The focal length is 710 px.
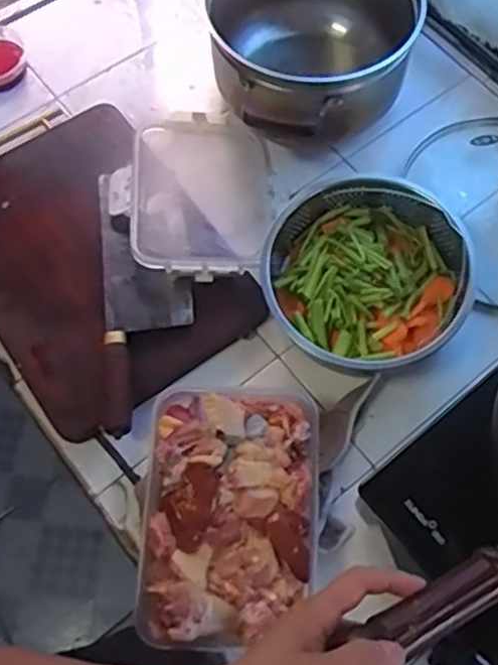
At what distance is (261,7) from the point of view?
2.808ft

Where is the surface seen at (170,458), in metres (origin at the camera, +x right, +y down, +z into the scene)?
(-0.069, 0.111, 0.645)

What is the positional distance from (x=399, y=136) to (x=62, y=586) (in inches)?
39.38

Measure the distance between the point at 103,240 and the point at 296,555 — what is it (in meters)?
0.382

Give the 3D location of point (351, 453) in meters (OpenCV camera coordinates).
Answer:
(0.102, 0.119, 0.710)

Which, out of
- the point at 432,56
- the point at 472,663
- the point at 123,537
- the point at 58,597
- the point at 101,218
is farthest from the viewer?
the point at 58,597

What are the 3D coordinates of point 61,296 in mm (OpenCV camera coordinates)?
(-192, -38, 748)

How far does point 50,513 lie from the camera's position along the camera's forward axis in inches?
54.55

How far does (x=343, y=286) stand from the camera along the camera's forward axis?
73.0 cm

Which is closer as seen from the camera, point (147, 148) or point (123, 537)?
point (123, 537)

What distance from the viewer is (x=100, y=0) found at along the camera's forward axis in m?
0.956

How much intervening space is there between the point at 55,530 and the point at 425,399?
2.932ft

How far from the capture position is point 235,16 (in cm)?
86.2

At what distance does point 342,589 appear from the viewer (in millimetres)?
423

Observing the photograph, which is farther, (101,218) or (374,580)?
(101,218)

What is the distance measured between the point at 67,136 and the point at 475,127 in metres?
0.486

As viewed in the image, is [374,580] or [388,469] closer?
[374,580]

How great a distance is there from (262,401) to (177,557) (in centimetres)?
15.5

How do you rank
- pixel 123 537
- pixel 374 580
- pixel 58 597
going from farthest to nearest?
pixel 58 597 → pixel 123 537 → pixel 374 580

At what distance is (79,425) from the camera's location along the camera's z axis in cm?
72.3

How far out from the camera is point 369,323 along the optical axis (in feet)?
2.371

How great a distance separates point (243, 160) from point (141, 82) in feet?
0.635

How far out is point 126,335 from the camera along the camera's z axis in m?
0.724
